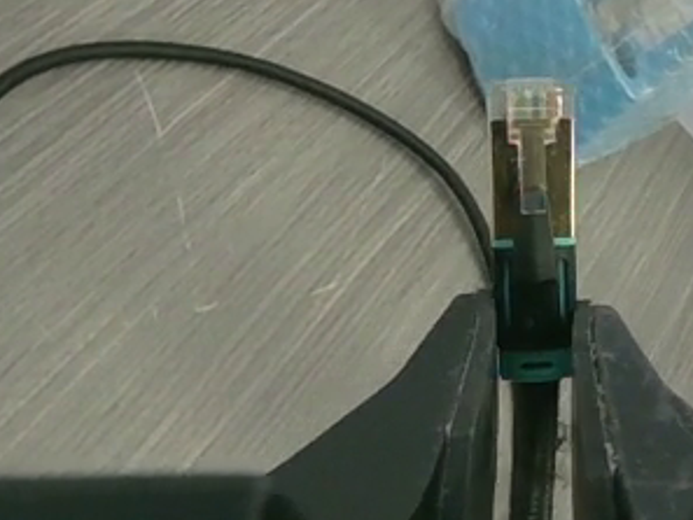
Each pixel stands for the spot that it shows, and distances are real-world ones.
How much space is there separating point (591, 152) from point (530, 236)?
34.9 cm

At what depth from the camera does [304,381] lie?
384mm

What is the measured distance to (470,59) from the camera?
0.471 meters

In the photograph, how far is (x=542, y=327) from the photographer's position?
0.137 meters

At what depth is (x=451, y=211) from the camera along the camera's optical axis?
0.443m

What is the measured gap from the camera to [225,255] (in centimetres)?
38.7

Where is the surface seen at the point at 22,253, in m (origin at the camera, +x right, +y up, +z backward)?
(-0.103, 0.003, -0.356)

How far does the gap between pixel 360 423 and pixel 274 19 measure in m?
0.359

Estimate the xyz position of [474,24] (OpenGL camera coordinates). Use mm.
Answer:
(61, 110, -464)

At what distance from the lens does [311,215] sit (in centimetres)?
41.1

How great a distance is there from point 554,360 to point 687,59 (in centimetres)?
31.9

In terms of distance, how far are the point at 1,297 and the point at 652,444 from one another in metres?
0.293

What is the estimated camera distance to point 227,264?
387 millimetres

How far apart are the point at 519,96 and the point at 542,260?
22mm

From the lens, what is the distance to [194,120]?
1.321 feet

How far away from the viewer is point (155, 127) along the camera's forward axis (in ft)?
1.290

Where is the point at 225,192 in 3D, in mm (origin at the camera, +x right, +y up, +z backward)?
(-43, 26, -396)

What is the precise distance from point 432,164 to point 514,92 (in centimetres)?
31.1
